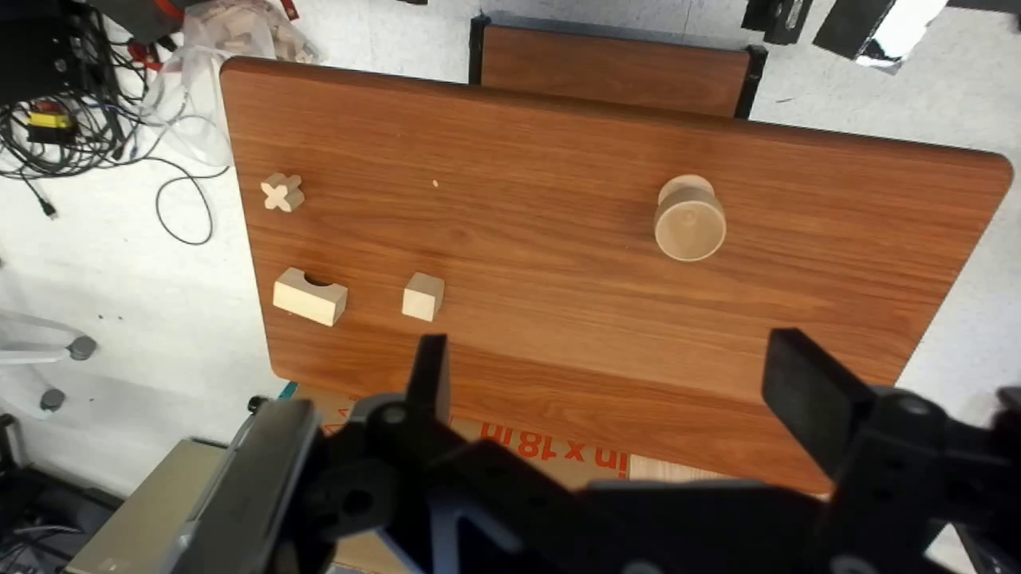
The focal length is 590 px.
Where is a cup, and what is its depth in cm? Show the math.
Position in the image: (691, 230)
Edges: (655, 218), (725, 218)
Apparent size = 725 - 655 = 70 px
Real size: about 4.6 cm
Depth = focal length * real size / apparent size = 590 * 4.6 / 70 = 38.8 cm
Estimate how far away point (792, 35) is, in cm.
40.5
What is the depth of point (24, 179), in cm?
171.5
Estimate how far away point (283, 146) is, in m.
0.51
